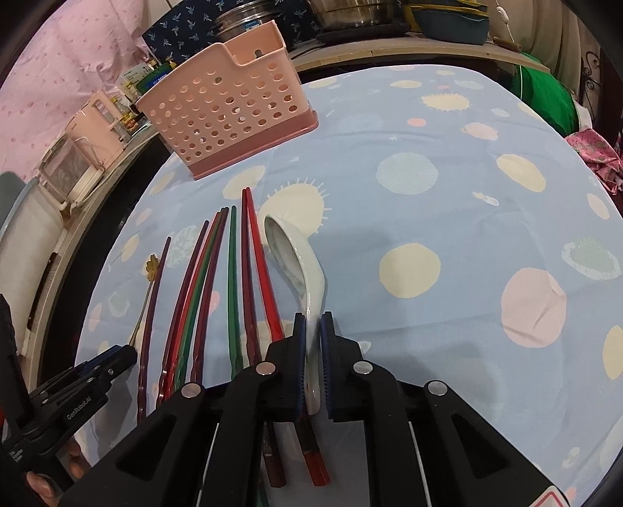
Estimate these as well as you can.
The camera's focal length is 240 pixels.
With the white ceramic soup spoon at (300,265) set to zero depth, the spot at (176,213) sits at 12.6 cm.
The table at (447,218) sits 13.4 cm from the camera.
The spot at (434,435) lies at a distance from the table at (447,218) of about 12.6 cm.
